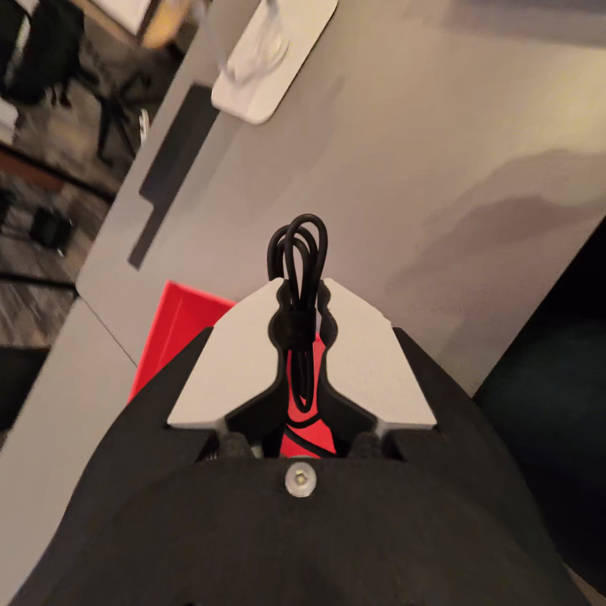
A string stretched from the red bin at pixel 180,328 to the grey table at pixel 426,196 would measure 366 mm.
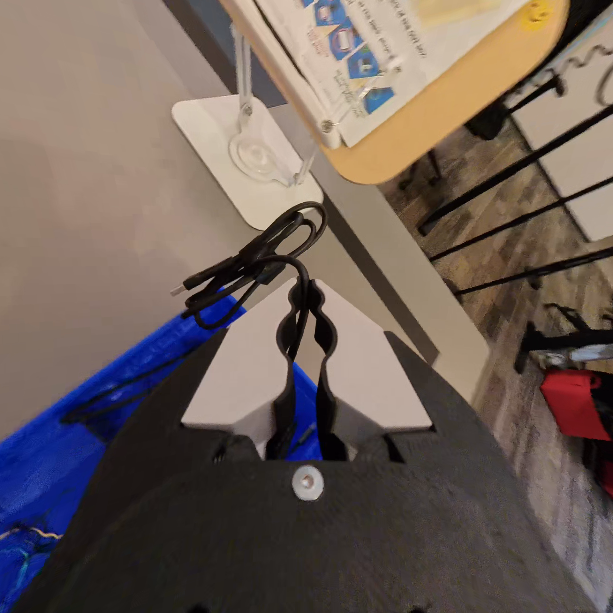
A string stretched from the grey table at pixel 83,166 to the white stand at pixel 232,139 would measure 202 mm.
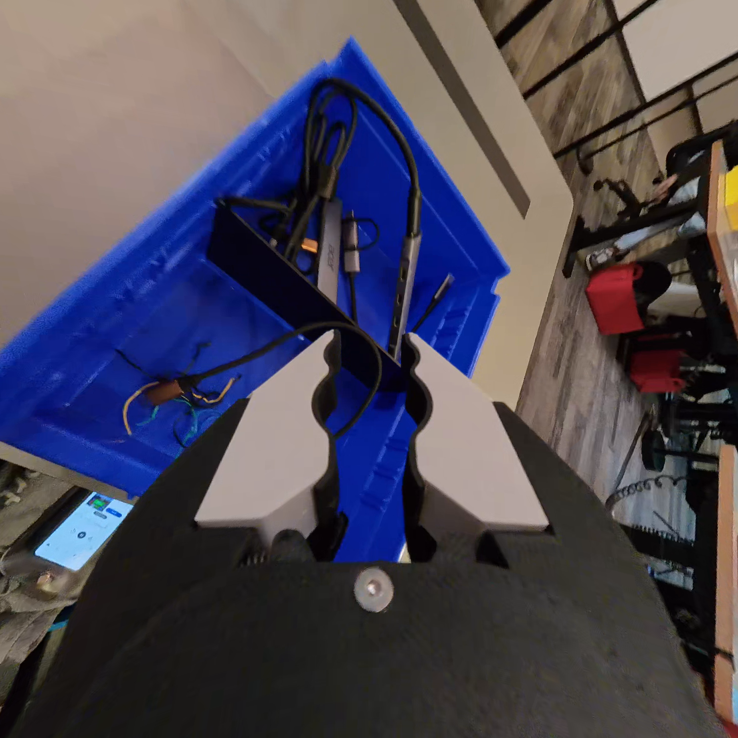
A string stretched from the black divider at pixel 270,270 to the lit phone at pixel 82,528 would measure 498 mm.
